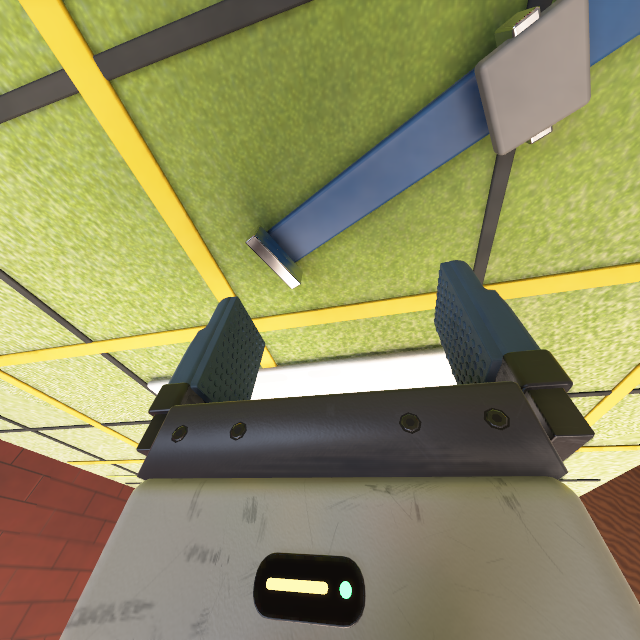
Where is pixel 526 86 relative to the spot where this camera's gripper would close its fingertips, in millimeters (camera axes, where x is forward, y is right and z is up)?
(-41, 64, 78)

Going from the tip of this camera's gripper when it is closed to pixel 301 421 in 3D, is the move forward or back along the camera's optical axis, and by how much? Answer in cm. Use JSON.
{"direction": "back", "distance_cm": 6.7}

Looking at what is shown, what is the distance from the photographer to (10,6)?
99 mm

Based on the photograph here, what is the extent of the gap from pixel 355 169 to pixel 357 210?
0.02 m

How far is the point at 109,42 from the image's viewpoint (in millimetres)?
105

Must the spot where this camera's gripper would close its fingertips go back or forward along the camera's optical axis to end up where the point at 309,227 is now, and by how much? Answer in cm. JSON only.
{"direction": "forward", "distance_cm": 1.8}

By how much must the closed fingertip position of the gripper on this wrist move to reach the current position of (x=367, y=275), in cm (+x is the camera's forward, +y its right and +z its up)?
(4.6, 2.4, 2.6)

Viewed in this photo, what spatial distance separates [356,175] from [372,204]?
0.057 ft

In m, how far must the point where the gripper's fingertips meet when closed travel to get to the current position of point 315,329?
0.09

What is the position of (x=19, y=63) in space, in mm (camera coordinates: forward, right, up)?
(110, -130, 111)

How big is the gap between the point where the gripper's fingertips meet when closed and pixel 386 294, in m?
0.07

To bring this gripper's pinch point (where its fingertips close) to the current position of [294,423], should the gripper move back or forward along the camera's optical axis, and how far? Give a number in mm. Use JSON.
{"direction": "back", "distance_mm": 66}

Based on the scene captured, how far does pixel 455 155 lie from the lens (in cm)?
12.1

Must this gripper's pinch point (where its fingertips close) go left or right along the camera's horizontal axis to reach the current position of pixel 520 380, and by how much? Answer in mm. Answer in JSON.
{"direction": "right", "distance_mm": 42}

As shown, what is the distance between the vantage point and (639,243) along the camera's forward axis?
0.15 metres

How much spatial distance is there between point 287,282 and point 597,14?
6.31 inches

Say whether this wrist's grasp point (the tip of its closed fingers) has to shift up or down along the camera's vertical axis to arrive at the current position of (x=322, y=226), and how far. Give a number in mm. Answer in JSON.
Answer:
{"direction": "up", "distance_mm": 49}

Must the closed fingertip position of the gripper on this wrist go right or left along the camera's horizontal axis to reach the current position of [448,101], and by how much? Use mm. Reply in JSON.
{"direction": "right", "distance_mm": 45}

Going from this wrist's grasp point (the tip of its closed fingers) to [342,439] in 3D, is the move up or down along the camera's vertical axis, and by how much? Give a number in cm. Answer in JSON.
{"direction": "down", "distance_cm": 3.3}

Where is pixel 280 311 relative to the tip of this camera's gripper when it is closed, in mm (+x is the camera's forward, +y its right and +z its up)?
(74, -41, 2)
